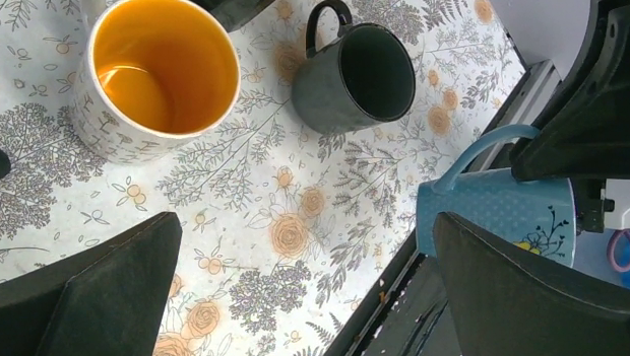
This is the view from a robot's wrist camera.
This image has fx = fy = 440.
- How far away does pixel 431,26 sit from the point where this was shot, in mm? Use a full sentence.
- Pixel 431,26 lies at roughly 566 mm from the camera.
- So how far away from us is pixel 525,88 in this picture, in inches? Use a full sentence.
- From the viewpoint of this photo, pixel 525,88 is 27.0 in away.
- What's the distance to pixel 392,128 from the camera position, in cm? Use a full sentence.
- Looking through the camera, pixel 392,128 is about 50.4 cm away.
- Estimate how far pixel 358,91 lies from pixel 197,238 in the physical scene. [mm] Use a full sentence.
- Going straight from pixel 197,238 to pixel 358,91 covers 226 mm.
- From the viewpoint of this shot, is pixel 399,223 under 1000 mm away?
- yes
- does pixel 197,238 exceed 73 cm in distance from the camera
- no
